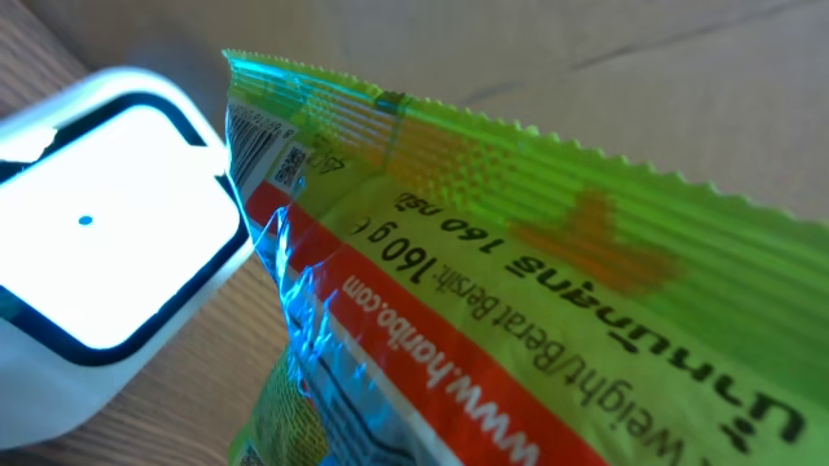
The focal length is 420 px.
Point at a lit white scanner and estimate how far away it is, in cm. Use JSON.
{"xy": [97, 246], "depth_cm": 12.4}
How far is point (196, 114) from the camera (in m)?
0.144
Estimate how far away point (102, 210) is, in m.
0.125
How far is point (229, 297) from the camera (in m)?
0.253
